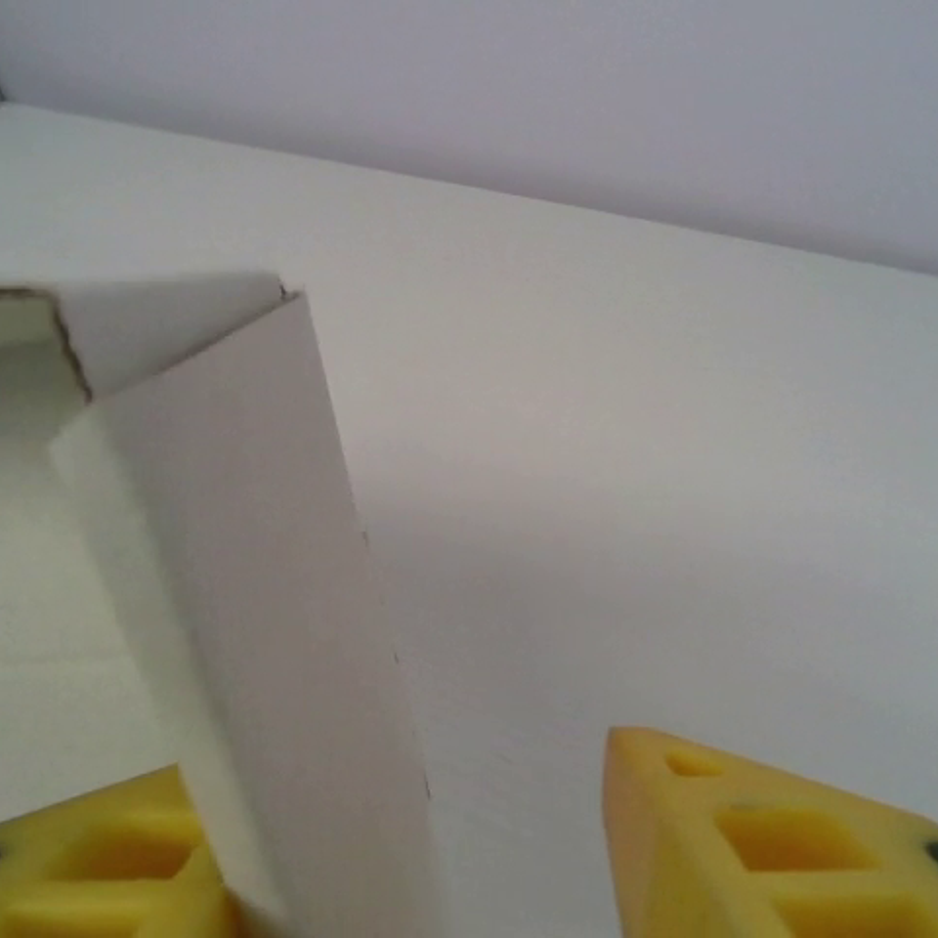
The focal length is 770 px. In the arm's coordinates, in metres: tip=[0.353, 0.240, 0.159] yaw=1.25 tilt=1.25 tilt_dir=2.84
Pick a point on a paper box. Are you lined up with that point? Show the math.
Paper box: at (245, 587)
Going straight down, the gripper lands: below the picture
Offset right in the picture ≈ -0.018 m
Offset up in the picture ≈ -0.003 m
Picture right, in the arm's axes = (cos(yaw), sin(yaw)) = (cos(1.25), sin(1.25)) = (0.315, 0.949)
Picture up, in the arm's axes = (-sin(yaw), cos(yaw)) = (-0.949, 0.315)
Move = offset right × picture right + offset up × picture up = -0.018 × (0.315, 0.949) + (-0.003) × (-0.949, 0.315) = (-0.003, -0.018) m
Goal = tip + move = (0.353, 0.240) + (-0.003, -0.018) = (0.350, 0.222) m
Length of the move = √((-0.003)² + (-0.018)²) = 0.018 m
Lined up (within 0.02 m)? 0.018 < 0.02, so yes
